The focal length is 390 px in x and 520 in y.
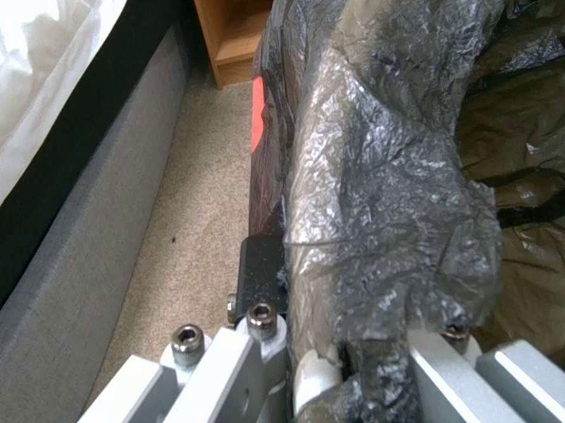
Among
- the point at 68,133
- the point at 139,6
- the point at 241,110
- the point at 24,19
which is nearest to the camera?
the point at 24,19

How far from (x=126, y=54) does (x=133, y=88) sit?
47mm

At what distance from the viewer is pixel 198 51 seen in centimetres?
95.6

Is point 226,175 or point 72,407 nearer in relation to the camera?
point 72,407

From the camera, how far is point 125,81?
64.5 cm

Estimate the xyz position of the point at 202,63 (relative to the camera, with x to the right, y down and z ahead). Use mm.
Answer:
(-227, -310, 1063)

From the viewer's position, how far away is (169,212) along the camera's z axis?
769 millimetres

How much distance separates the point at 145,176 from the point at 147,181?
0.012 metres

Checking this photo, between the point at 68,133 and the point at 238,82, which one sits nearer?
the point at 68,133

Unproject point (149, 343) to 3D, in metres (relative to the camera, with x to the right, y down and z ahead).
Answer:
(-0.215, 0.160, 0.618)

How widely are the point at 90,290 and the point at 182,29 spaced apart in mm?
490

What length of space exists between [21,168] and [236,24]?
26.34 inches

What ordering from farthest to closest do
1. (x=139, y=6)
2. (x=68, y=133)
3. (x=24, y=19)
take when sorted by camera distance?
(x=139, y=6) > (x=68, y=133) > (x=24, y=19)

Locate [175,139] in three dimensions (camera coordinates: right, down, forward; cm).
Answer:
(-25.5, -12.7, 89.5)

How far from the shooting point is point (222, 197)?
0.762 metres

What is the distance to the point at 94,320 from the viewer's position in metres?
0.591

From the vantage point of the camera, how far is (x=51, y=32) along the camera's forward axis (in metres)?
0.472

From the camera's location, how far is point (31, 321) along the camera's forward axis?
482 millimetres

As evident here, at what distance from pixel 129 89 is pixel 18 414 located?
1.326ft

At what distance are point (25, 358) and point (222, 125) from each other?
1.763ft

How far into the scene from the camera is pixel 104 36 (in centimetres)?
55.7

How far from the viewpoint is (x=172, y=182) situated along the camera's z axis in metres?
0.817
